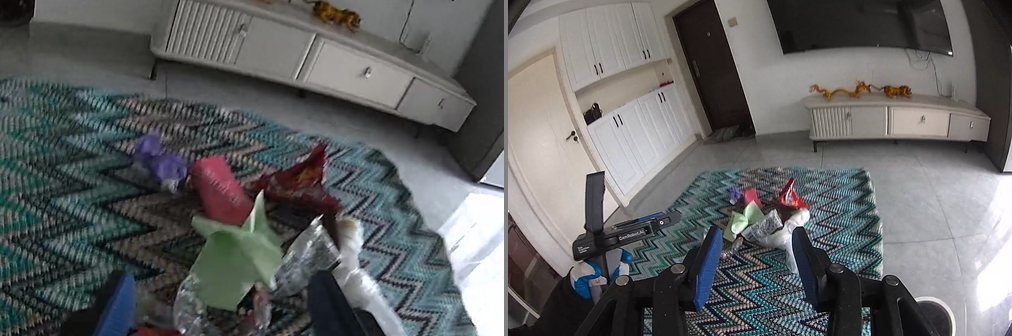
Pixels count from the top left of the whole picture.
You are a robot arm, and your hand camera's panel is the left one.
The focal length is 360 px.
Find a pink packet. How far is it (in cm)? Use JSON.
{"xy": [221, 189], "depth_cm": 30.8}
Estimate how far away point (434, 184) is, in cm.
155.8
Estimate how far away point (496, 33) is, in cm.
155.7
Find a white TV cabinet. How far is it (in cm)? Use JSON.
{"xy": [309, 58], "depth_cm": 144.8}
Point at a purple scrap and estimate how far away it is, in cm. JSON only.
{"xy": [157, 157], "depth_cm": 31.3}
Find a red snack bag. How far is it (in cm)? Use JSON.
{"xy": [297, 180], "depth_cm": 34.7}
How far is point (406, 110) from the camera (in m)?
1.707
